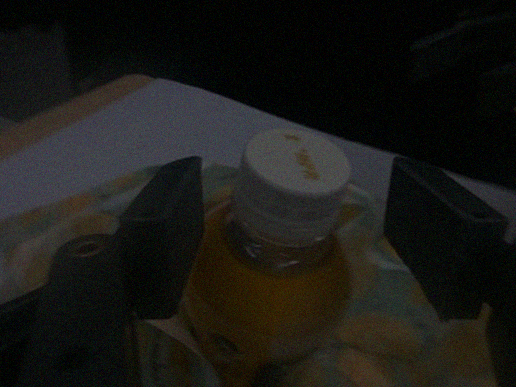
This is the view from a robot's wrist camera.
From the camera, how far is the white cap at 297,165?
Measured from the camera, the white cap at 297,165 is 9.3 cm away.
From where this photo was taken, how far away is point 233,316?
The z-distance from the camera to point 233,316 is 10.5 cm.
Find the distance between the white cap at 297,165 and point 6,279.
The distance separating the white cap at 297,165 and point 6,279 is roughly 22.8 cm.
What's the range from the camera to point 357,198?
The depth of point 357,198 is 20.9 cm.
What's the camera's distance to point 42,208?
In camera coordinates, point 42,208 has a depth of 25.3 cm.
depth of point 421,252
Relative to the camera, point 421,252 sits at a depth of 8.9 cm.
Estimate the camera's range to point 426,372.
The depth of point 426,372 is 18.4 cm.
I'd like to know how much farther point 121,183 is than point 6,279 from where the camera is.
Taking point 6,279 as the reference, point 121,183 is farther away by 4.3 cm.
